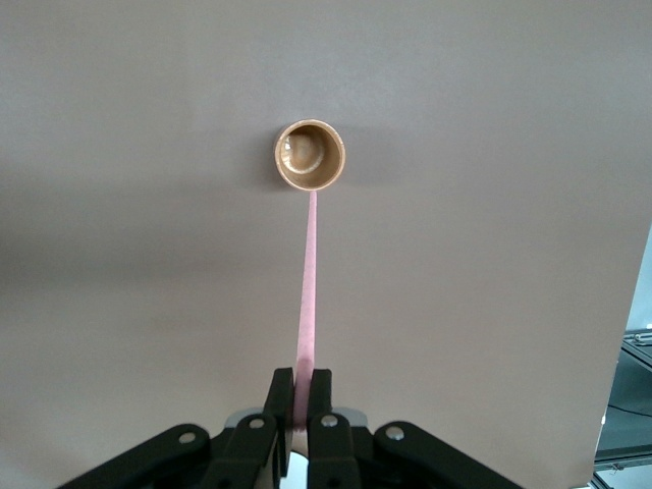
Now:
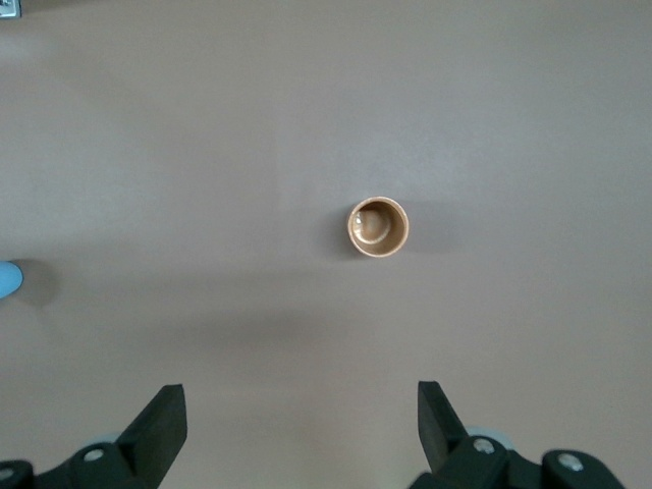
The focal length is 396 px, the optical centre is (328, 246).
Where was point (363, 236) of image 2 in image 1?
[292, 165]
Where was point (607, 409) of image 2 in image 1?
[519, 336]
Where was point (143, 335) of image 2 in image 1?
[28, 279]
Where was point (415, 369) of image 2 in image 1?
[345, 306]
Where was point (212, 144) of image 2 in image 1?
[98, 37]
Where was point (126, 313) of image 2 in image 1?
[2, 253]
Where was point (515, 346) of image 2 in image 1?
[445, 282]
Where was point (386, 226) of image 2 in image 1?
[319, 154]
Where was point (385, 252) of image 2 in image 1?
[318, 185]
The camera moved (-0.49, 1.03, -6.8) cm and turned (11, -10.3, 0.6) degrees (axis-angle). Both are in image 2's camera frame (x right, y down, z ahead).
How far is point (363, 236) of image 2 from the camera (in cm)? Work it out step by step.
Match in image 1: (292, 165)
Lens distortion: small
Without the rotation = (292, 165) rotated by (-11, 10.3, -0.6) degrees = (363, 242)
Shift in y = 242 - 236 = 6 px, too small to triangulate
Estimated depth ~ 65.4 cm
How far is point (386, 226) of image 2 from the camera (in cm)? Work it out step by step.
Match in image 1: (319, 154)
Lens distortion: small
Without the rotation = (319, 154) rotated by (-11, 10.3, -0.6) degrees = (390, 231)
Shift in y = 231 - 226 = 5 px, too small to triangulate
Estimated depth ~ 65.3 cm
